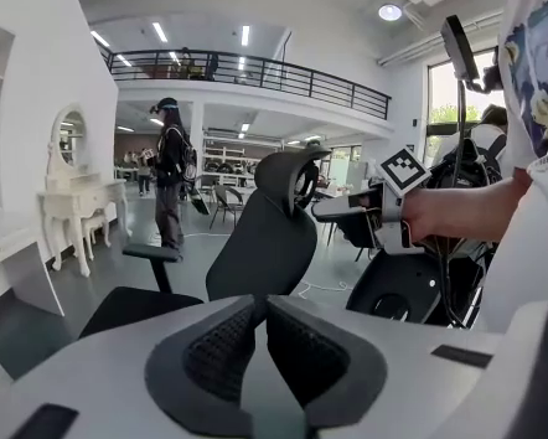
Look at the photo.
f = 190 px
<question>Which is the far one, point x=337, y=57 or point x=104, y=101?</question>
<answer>Point x=337, y=57</answer>
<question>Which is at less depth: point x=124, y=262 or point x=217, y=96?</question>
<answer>Point x=124, y=262</answer>
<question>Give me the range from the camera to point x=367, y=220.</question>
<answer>0.27 m</answer>
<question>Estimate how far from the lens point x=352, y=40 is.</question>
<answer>3.90 m</answer>
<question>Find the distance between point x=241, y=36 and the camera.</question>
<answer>3.60 m</answer>
